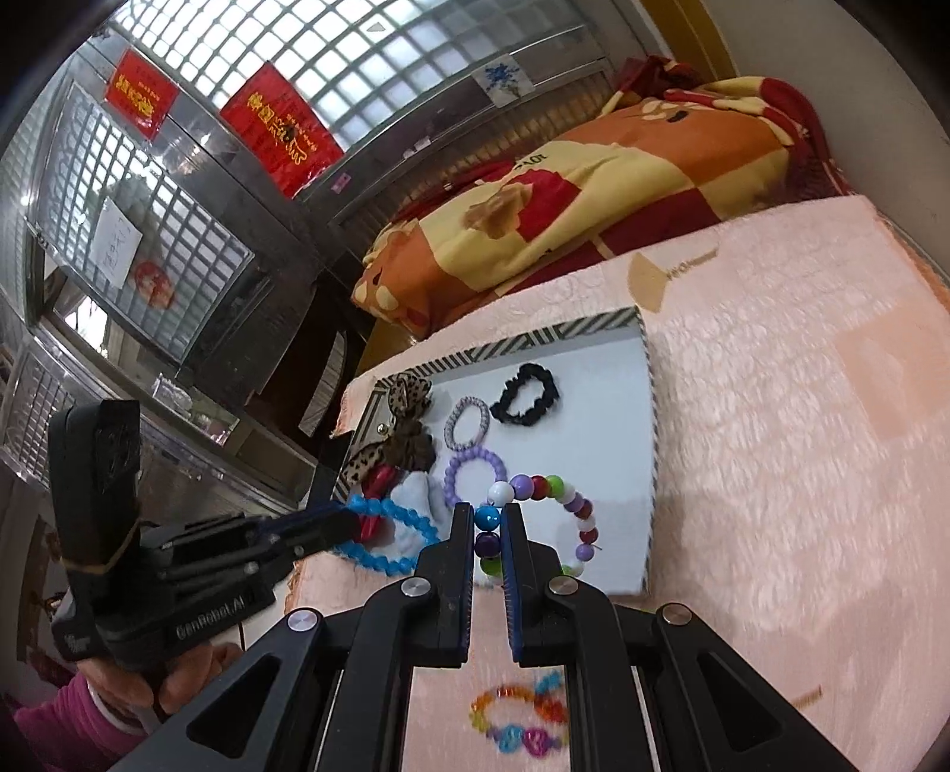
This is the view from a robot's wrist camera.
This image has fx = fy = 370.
Query: What's the length of the vector from the black scrunchie located at (529, 371) to the pink quilted cloth located at (787, 414)?
Result: 22.9 cm.
Query: Quick check: width of the black scrunchie?
Result: 6.3 cm.
Query: farther from camera: the pink quilted cloth or the black scrunchie?
Result: The black scrunchie.
